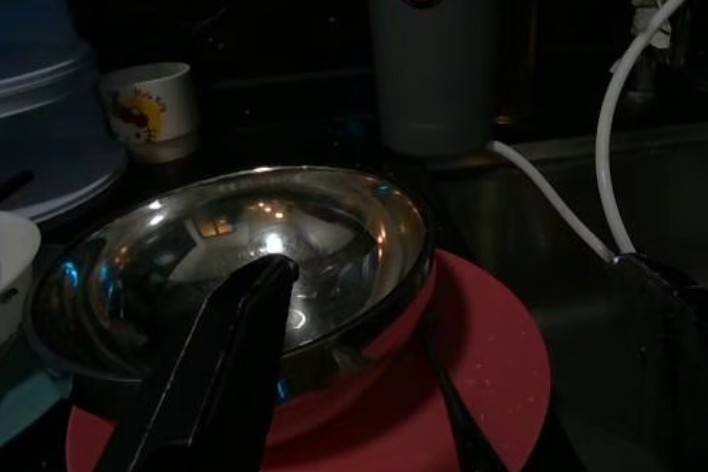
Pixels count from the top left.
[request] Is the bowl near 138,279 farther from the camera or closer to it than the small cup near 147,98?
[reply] closer
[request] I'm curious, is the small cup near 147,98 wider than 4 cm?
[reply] yes
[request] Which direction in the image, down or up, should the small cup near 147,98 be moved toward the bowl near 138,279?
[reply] down
